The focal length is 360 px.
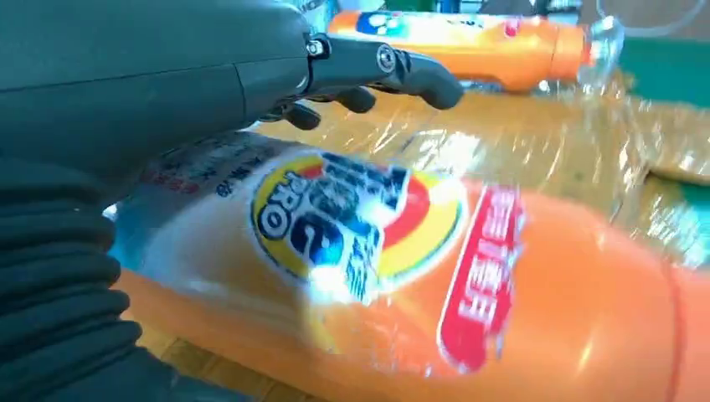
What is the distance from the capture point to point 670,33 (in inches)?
21.11

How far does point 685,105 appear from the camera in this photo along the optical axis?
1.091ft

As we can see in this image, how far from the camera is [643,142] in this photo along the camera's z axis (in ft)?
0.91

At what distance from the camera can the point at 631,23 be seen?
1.792 feet

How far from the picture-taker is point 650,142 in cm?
27.7

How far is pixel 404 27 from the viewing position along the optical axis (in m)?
0.41

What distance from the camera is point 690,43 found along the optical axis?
52.0 centimetres
